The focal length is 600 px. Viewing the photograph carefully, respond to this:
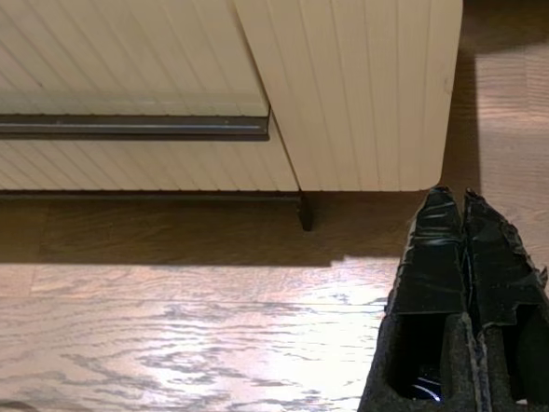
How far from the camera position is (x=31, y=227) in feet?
2.644

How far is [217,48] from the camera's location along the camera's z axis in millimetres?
439

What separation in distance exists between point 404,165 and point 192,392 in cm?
34.5

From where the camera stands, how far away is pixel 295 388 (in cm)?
66.2

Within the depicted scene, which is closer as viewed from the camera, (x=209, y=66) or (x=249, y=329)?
(x=209, y=66)

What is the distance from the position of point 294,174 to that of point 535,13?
45.4 cm

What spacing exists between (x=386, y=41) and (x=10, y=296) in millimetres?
568

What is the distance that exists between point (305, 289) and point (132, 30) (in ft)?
1.208

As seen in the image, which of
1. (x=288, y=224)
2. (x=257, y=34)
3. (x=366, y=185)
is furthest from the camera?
(x=288, y=224)

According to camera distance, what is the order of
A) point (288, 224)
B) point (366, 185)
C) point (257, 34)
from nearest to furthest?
point (257, 34)
point (366, 185)
point (288, 224)

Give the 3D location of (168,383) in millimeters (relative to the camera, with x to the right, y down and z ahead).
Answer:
(-114, 198, 695)

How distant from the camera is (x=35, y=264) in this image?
2.576 ft

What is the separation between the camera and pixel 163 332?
2.366 feet

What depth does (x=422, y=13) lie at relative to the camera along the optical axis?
0.384 m

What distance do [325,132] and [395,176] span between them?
0.336ft

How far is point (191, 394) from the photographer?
68.4 centimetres

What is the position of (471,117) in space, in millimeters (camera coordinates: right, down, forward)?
(254, -116, 754)

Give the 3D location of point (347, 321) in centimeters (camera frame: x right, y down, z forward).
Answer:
(8.4, 13.1, 68.0)

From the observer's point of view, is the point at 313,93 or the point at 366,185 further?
the point at 366,185

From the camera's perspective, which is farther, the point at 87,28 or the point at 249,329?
the point at 249,329

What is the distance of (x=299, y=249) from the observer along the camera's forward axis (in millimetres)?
728

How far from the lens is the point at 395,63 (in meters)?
0.432

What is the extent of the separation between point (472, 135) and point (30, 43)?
0.500 m
